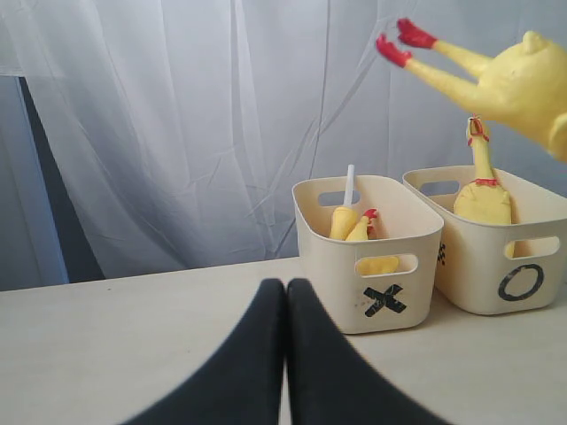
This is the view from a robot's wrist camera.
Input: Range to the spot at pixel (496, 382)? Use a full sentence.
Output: The spot at pixel (496, 382) lies at roughly 49.5cm from the camera.
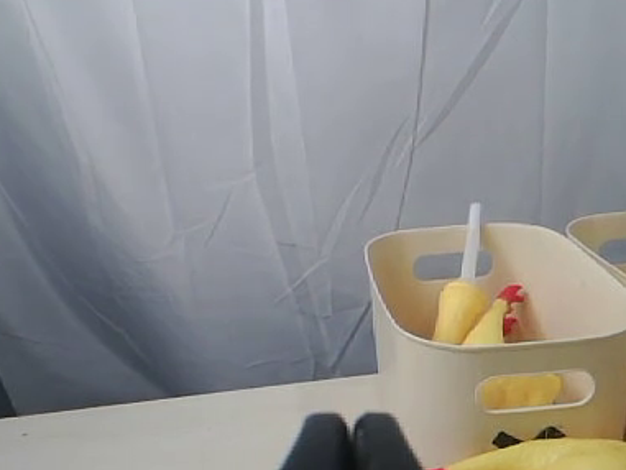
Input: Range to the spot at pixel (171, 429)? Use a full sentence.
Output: The spot at pixel (171, 429) lies at roughly 71.4cm from the camera.
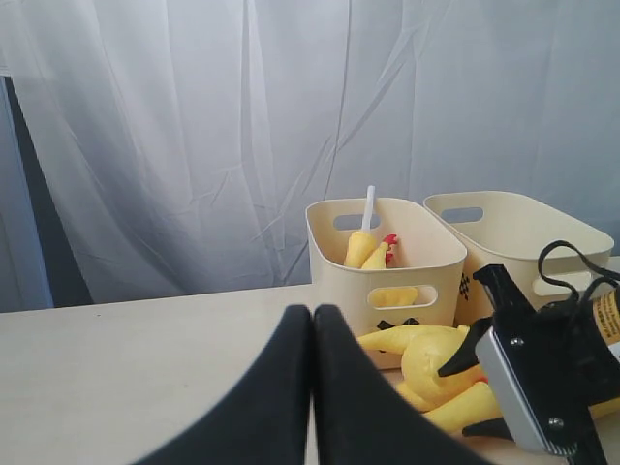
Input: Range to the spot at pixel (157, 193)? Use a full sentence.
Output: The spot at pixel (157, 193) lies at roughly 88.9cm from the camera.
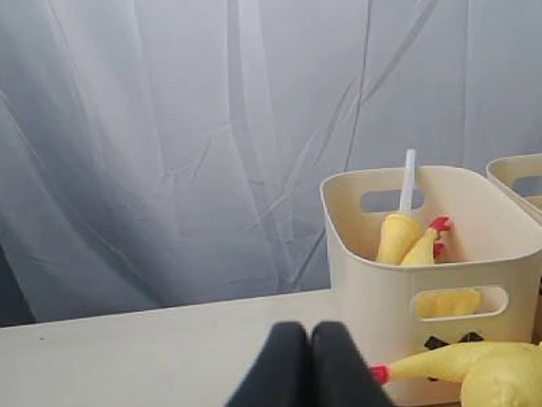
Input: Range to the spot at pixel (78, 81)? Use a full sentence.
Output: The spot at pixel (78, 81) lies at roughly 85.2cm from the camera.
